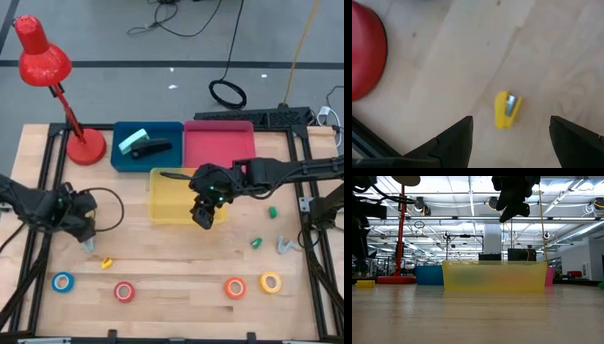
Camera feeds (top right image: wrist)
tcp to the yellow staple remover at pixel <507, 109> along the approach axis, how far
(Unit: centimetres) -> 5.4 centimetres
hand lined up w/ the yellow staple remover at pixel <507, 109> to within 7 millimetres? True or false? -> false
